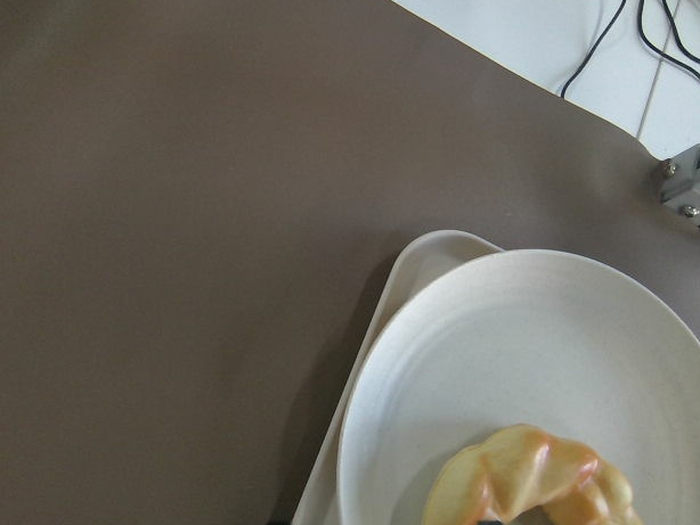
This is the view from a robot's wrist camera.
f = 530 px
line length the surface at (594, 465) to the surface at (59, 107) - 285 mm.
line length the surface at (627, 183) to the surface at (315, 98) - 191 mm.
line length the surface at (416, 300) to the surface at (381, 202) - 57 mm.
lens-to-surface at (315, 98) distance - 280 mm.
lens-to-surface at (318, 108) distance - 279 mm.
